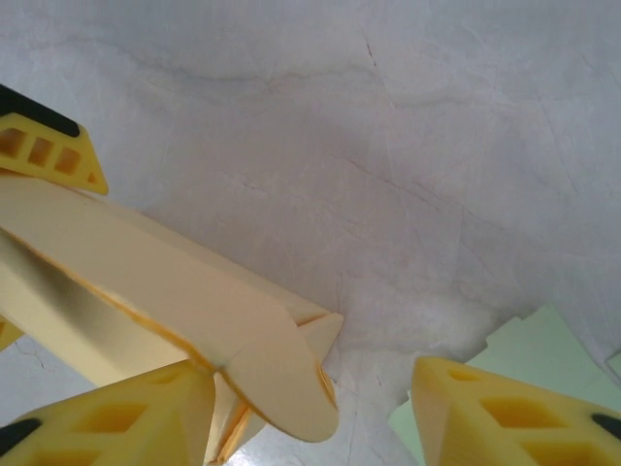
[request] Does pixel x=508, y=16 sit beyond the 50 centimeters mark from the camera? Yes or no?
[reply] no
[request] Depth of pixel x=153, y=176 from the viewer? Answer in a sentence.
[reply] That's 25.9 centimeters.
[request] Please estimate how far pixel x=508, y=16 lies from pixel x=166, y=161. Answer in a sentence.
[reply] It's about 23.3 centimeters.
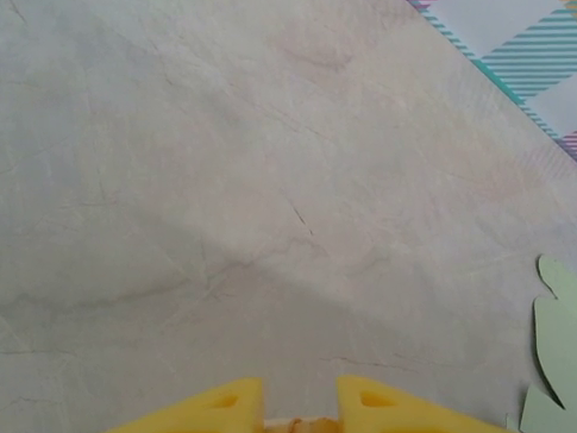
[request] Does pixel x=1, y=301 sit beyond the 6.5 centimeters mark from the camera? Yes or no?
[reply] yes
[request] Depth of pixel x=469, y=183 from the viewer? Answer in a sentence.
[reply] That's 37.2 centimeters.
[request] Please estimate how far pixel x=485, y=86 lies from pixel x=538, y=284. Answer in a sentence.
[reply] It's about 19.8 centimeters.
